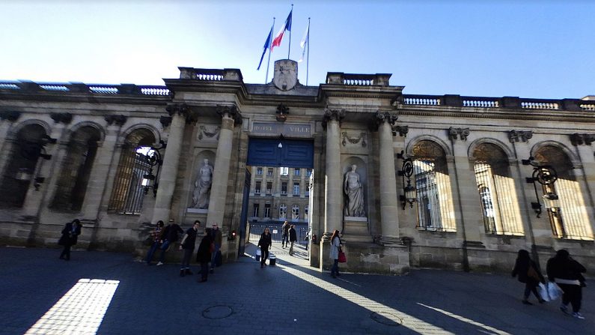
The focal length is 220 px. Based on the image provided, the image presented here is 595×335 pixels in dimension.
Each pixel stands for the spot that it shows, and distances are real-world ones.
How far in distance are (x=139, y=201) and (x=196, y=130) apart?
9.75 meters

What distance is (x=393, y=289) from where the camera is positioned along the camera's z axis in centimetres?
725

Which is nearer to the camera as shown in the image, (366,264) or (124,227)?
(366,264)

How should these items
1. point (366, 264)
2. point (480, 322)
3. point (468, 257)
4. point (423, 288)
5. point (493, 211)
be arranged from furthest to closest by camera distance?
point (493, 211) > point (468, 257) > point (366, 264) > point (423, 288) > point (480, 322)

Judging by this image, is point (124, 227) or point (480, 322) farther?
point (124, 227)

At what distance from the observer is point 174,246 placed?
32.9ft

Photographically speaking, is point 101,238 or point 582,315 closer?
point 582,315

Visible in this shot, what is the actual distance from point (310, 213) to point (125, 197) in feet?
37.6

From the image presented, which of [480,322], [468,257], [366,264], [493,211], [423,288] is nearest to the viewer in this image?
[480,322]

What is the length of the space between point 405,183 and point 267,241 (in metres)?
8.14

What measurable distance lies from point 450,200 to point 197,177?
46.2 ft

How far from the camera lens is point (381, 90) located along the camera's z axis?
11.5 metres

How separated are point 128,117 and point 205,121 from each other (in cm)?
571

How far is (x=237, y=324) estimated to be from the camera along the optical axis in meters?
4.32

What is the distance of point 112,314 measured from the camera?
178 inches

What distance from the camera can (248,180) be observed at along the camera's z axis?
13719 millimetres

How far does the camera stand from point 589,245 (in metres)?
11.6

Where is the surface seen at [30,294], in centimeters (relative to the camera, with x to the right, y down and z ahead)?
(-640, 305, 532)

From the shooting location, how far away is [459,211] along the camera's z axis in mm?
12164

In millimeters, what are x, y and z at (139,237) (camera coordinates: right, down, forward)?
(-7274, 3241, 10234)

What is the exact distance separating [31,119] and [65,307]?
54.8 ft

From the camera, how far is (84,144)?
47.8 ft

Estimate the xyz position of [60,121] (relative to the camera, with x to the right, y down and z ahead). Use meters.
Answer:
(-15.06, -2.95, 14.15)
